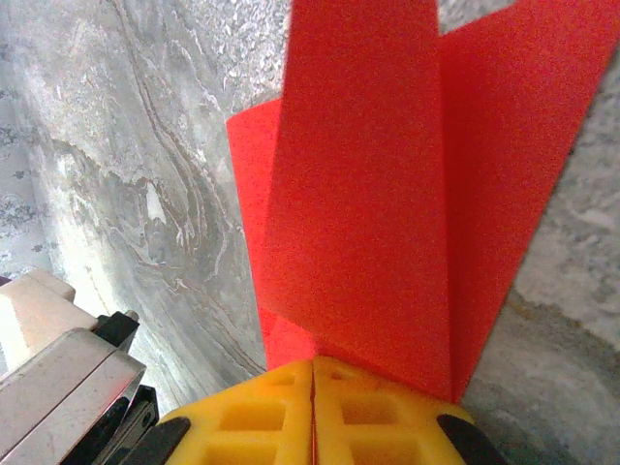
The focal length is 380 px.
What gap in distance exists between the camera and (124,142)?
182 millimetres

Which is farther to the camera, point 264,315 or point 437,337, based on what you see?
point 264,315

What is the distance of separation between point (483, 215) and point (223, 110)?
79 millimetres

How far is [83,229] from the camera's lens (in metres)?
0.316

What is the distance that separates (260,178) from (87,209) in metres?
0.244

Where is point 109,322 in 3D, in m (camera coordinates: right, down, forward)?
(-0.064, 0.028, 0.120)

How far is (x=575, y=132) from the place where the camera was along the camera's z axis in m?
0.046

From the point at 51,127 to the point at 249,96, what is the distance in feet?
1.045

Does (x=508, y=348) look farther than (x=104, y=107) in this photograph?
No

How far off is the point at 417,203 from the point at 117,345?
0.336 ft

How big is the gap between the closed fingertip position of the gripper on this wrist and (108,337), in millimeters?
67

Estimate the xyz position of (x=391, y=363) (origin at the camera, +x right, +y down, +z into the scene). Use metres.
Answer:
(0.015, 0.024, 0.070)

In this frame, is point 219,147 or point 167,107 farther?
point 167,107

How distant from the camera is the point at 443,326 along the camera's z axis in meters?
0.064

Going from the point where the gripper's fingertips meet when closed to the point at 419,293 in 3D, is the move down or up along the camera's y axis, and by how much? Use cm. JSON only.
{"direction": "up", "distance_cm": 2.5}

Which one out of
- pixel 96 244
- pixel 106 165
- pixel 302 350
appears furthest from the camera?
pixel 96 244

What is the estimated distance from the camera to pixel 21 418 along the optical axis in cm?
8.1

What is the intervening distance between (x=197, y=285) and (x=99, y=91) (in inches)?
4.88

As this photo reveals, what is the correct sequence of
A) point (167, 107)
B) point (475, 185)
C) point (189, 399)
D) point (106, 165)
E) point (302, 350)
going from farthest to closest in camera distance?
point (106, 165) → point (189, 399) → point (167, 107) → point (302, 350) → point (475, 185)

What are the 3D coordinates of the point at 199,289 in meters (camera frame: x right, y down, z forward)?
(-0.045, 0.022, 0.150)

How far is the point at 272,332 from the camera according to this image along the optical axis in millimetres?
109

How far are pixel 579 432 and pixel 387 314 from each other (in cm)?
3.1

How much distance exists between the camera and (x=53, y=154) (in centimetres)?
35.0

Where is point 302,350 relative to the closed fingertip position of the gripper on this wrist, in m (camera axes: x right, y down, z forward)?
(-0.003, -0.005, 0.003)

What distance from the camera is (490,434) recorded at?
0.064 m

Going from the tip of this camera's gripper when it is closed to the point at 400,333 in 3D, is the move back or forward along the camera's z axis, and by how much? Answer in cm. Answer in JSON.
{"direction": "back", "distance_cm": 2.6}

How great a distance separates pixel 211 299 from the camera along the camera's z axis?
0.142 m
